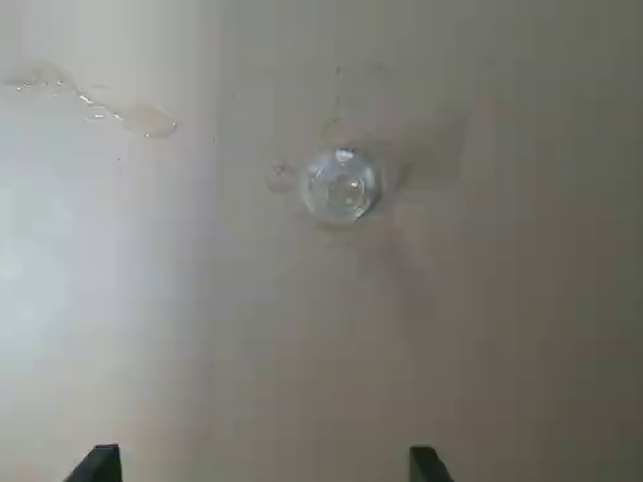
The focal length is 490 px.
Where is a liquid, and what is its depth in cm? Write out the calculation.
Position in the image: (145, 121)
Endpoints: (19, 71), (171, 134)
Size in pixels = sqrt((171 - 19)**2 + (134 - 71)**2) = 165 px
Actual size ~ 19.0 cm
Depth = focal length * actual size / size in pixels = 490 * 19.0 / 165 = 56.4 cm
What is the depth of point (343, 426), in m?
0.643
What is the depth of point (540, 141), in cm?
55.6
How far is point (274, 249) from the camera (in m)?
0.595
